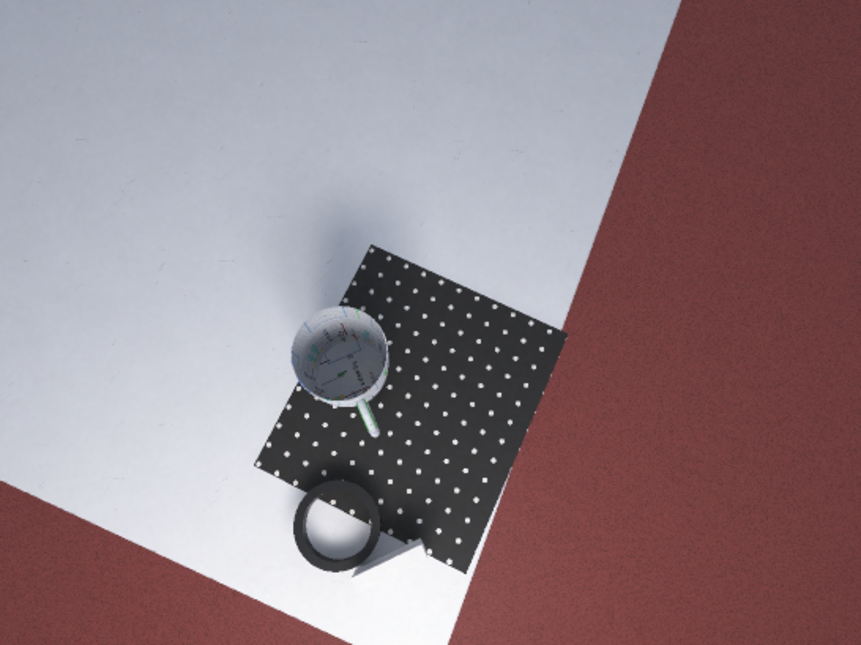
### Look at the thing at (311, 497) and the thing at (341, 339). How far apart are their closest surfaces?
61 mm.

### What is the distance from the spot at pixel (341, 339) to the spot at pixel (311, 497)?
185 mm.

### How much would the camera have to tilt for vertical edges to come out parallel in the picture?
76 deg.

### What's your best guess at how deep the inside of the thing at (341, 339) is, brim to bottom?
122 mm.

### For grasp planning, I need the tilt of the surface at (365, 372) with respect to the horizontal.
0 deg.

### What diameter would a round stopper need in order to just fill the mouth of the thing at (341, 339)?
96 mm.

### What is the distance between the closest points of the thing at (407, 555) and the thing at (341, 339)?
119 mm.

